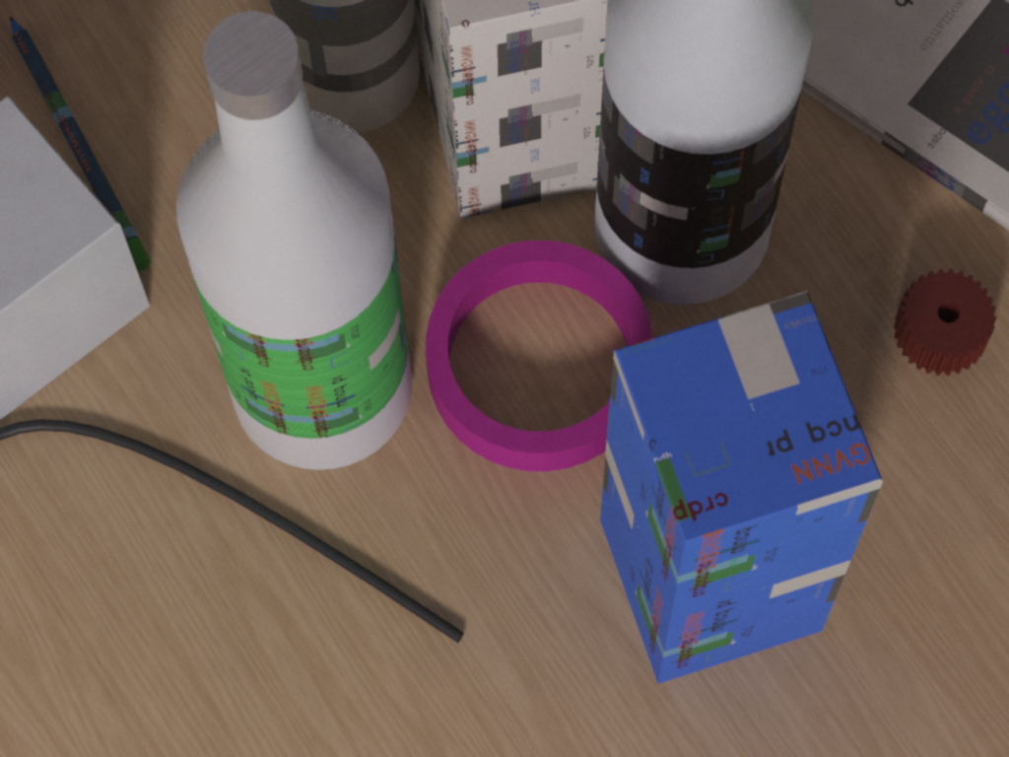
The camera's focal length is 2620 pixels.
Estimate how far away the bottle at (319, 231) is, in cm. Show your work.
Actual size ≈ 7.3 cm
Opposite edges: (190, 264), (391, 214)
Apparent size = √((391 - 190)² + (264 - 214)²) = 207 px
Depth = focal length × actual size / apparent size = 2620 × 7.3 / 207 = 92.4 cm
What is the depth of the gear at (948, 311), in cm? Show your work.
Actual size ≈ 4.1 cm
Opposite edges: (924, 367), (964, 277)
Apparent size = √((964 - 924)² + (367 - 277)²) = 98 px
Depth = focal length × actual size / apparent size = 2620 × 4.1 / 98 = 109.6 cm
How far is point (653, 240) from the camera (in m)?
1.063
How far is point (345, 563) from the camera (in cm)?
107.5
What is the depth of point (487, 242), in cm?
112.9
